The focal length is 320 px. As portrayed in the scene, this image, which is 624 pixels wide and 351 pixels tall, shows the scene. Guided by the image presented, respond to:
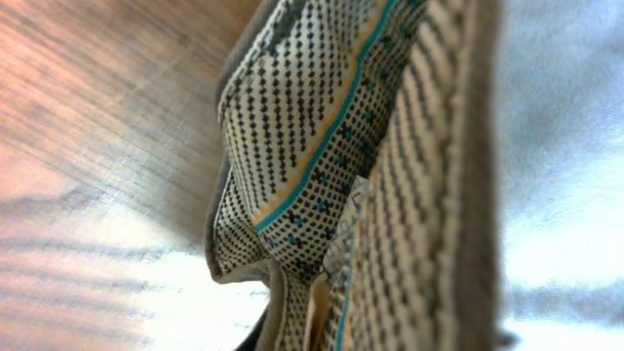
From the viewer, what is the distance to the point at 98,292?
0.304ft

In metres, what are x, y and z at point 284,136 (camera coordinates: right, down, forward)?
(-0.006, -0.008, 0.068)

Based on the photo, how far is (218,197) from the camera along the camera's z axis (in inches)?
3.23

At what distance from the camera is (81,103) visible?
0.071m

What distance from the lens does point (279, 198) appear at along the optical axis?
7.3 cm

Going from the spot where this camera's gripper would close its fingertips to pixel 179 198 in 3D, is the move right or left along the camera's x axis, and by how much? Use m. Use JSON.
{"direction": "left", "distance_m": 0.034}

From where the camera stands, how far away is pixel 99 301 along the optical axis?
9.4 centimetres

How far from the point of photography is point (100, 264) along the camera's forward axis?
0.089 m

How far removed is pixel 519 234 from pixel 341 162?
0.061 metres

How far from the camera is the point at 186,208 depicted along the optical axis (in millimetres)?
84

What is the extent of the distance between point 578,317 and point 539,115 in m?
0.078

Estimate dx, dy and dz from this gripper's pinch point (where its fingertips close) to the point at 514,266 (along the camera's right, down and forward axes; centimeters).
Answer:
(6.3, -0.6, 0.2)

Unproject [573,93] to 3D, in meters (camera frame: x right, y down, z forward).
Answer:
(0.063, -0.020, 0.075)

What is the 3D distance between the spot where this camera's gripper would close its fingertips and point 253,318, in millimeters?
23

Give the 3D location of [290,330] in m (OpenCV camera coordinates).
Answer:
(-0.005, 0.031, 0.065)

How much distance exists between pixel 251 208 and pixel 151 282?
4.4cm

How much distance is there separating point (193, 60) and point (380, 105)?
4.3cm

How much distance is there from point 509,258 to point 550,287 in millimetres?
21

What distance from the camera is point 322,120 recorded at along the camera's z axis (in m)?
0.069

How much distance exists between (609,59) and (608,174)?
0.031 m

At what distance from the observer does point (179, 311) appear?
0.322 feet
